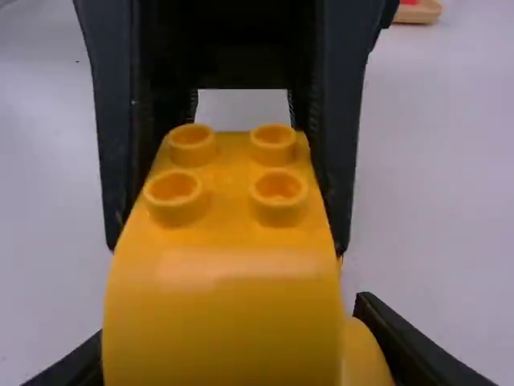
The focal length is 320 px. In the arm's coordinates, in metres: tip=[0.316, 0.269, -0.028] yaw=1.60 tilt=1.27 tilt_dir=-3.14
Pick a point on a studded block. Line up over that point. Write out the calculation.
Studded block: pixel (225, 314)
Spot straight below the gripper: (260, 312)
Gap right in the picture ≈ -0.008 m
Gap up in the picture ≈ -0.024 m
Picture right, in the arm's axes = (cos(yaw), sin(yaw)) = (cos(1.60), sin(1.60)) = (-0.029, 1.000)
Picture up, in the arm's axes = (-sin(yaw), cos(yaw)) = (-1.000, -0.029)
Move = gap right · picture right + gap up · picture up = -0.008 · (-0.029, 1.000) + (-0.024) · (-1.000, -0.029) = (0.024, -0.007) m
Target = tip + move = (0.316, 0.269) + (0.024, -0.007) = (0.340, 0.262) m
Length of the move = √(0.024² + (-0.007)²) = 0.025 m
Already lined up (within 0.02 m)? 0.025 ≥ 0.02, so no
